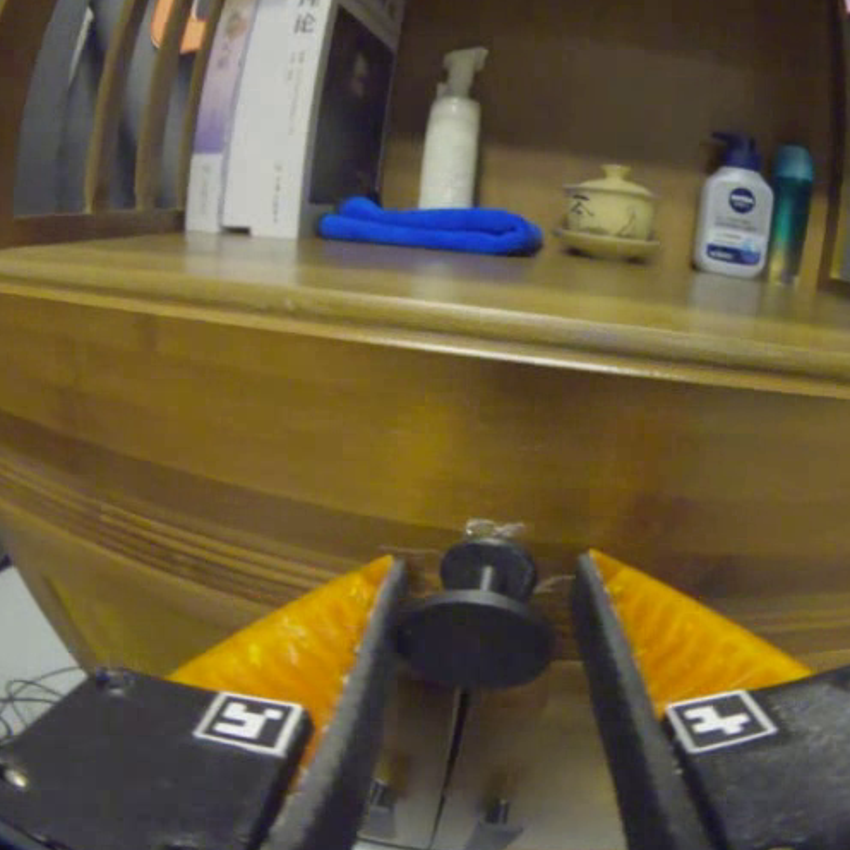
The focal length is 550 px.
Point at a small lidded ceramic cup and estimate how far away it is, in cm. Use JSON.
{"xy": [612, 213], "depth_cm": 39.1}
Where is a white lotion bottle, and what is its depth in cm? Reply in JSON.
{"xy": [732, 213], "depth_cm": 42.1}
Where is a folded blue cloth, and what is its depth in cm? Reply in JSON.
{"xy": [434, 228], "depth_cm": 34.6}
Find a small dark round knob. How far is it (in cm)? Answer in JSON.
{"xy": [477, 614], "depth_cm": 10.0}
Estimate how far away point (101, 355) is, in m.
0.144
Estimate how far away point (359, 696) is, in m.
0.073
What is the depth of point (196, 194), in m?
0.344
